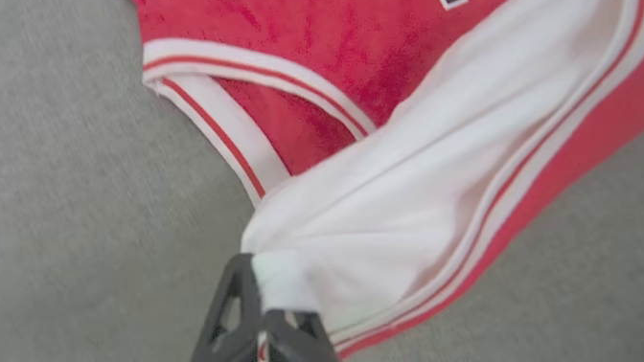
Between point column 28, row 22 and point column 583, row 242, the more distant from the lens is point column 28, row 22.
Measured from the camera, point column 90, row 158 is 24.3 centimetres away.
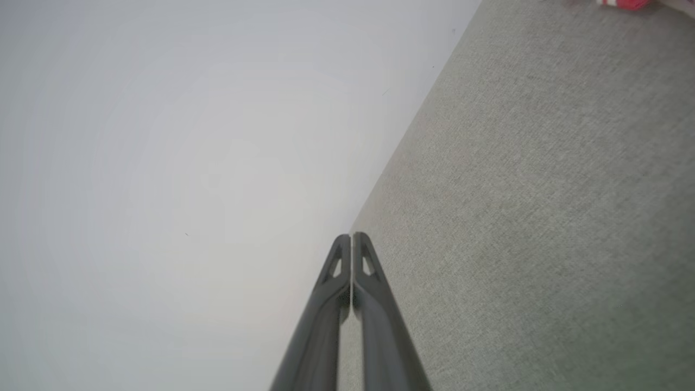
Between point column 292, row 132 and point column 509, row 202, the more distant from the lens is point column 292, row 132.
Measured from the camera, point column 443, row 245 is 21.3 centimetres away.
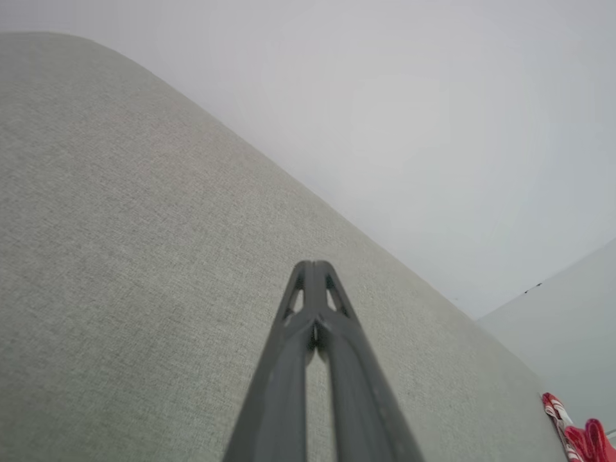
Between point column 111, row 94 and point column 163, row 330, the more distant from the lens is point column 111, row 94.
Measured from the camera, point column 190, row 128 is 34.8 centimetres away.
